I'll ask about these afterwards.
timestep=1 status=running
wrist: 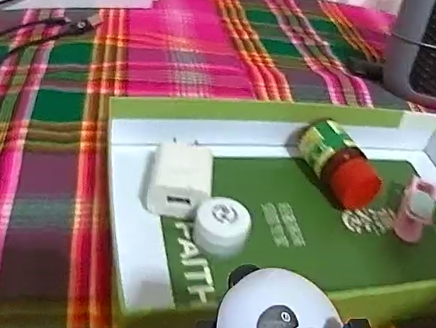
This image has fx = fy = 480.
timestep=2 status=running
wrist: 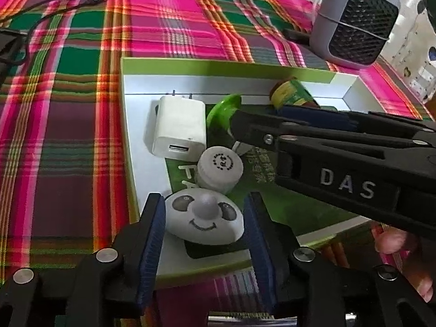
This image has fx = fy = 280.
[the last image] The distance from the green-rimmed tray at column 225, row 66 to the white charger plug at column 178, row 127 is 3 inches.
